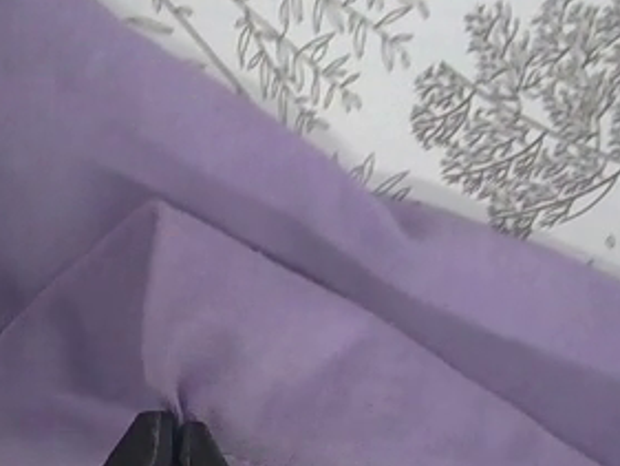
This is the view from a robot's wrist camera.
Estimate, in the real 3D scene, the distance from the fabric at (x=373, y=367) to pixel (x=539, y=45). Measure in centimetres. Answer "missing" if you can't see it.
7.5
Using depth, how far is pixel (x=82, y=144) from pixel (x=131, y=319) in centimetres?
3.6
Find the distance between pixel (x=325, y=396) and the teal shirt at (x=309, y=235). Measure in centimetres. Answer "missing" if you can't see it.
missing
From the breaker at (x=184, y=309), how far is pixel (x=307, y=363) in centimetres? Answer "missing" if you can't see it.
missing
At what distance from the camera does pixel (x=184, y=380) appear in centimetres?
17.2
